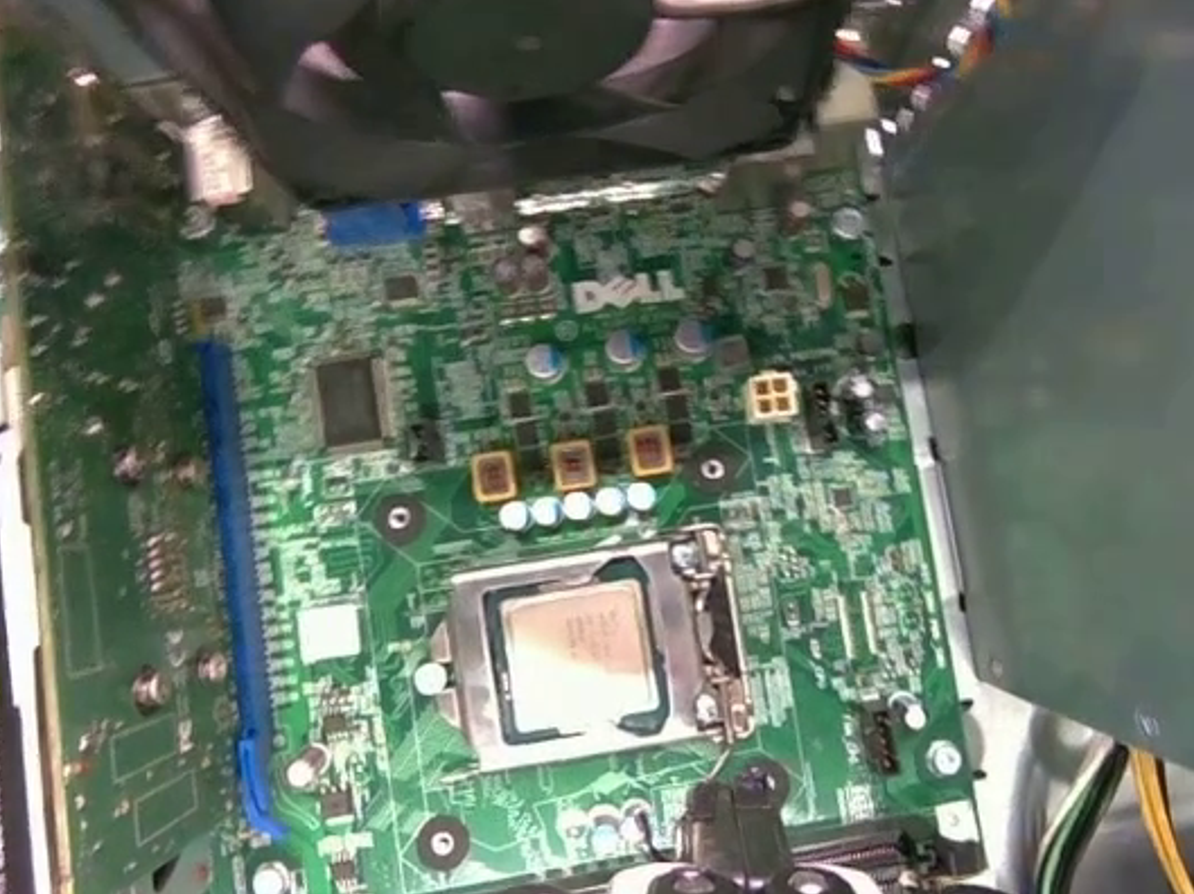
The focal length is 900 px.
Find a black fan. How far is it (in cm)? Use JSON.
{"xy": [513, 1], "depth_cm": 11.5}
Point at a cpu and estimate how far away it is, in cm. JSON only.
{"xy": [578, 655], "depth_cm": 20.5}
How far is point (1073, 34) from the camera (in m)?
0.141
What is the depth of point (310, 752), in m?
0.202
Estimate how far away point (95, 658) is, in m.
0.146
